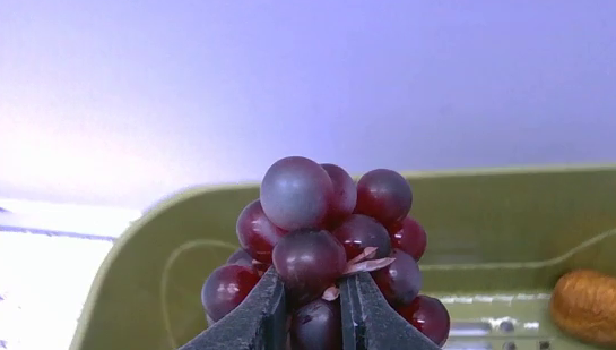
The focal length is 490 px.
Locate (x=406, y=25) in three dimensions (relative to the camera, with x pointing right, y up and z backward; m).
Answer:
(0.058, 0.087, -0.291)

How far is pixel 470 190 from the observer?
0.984ft

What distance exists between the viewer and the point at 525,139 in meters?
0.336

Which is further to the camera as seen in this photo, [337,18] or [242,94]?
[242,94]

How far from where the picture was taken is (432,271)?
1.212 ft

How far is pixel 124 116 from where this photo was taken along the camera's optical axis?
419 mm

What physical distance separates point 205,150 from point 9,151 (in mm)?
224

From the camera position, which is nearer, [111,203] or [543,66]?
[543,66]

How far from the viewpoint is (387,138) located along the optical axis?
370mm

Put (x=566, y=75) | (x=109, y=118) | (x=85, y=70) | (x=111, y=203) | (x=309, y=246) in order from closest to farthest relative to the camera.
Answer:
(x=309, y=246), (x=566, y=75), (x=85, y=70), (x=109, y=118), (x=111, y=203)

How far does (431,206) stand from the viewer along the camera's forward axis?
0.314 meters

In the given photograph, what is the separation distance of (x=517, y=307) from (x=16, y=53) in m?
0.427

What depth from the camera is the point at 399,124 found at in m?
0.355

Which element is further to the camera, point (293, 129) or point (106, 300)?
point (293, 129)

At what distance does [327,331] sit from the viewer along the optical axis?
0.406ft

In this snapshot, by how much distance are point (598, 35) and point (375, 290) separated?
0.233 metres

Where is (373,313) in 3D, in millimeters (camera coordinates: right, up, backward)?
(14, -29, -99)

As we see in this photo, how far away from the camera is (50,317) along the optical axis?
0.493 metres

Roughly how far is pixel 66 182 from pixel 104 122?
0.489 feet

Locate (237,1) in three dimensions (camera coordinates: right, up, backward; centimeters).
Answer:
(-4.1, 10.2, -30.4)

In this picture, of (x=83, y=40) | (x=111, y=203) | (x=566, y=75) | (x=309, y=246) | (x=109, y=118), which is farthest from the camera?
(x=111, y=203)

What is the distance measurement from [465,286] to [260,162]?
200 millimetres

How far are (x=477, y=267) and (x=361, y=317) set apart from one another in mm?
288
